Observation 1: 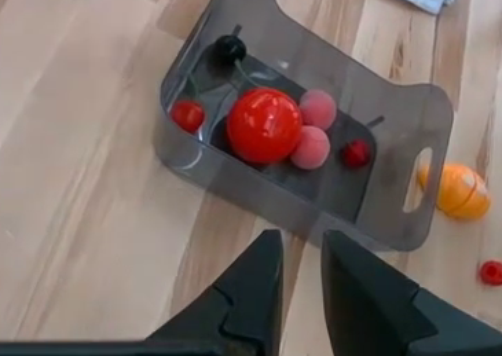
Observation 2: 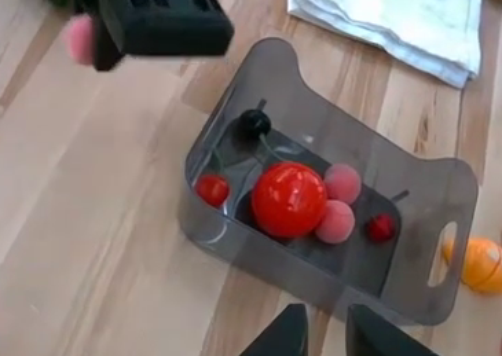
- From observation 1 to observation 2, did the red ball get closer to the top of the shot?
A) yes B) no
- B)
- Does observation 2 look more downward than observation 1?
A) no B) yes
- A)
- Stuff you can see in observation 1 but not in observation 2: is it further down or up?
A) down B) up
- A)
